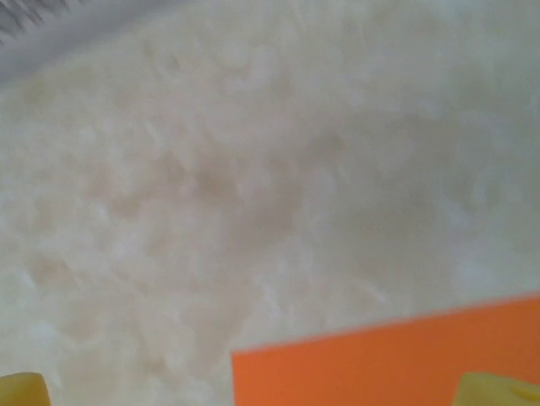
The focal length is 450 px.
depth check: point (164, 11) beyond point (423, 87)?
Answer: yes
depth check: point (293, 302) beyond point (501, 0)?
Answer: no
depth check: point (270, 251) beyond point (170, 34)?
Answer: no
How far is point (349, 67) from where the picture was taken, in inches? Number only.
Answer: 12.9
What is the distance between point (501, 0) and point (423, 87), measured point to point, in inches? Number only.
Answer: 3.1
